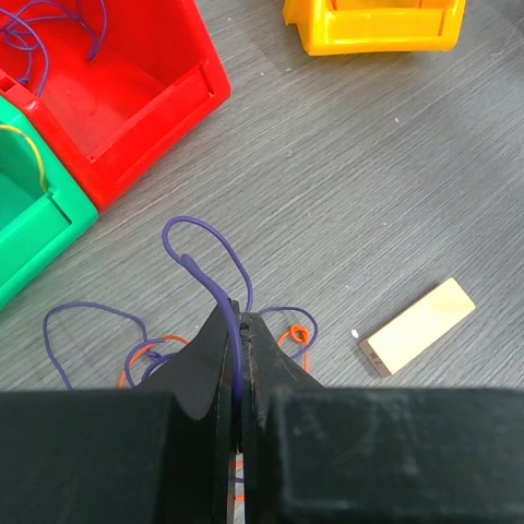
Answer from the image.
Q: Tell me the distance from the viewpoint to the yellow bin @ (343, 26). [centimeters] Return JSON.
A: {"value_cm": 33.0}
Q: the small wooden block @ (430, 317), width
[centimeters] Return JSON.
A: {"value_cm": 2.4}
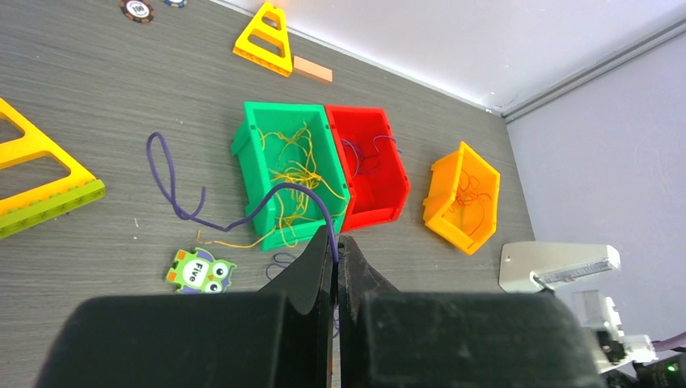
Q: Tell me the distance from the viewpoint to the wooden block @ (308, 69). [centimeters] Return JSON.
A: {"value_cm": 60.4}
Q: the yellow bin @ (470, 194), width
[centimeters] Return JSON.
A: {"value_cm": 15.7}
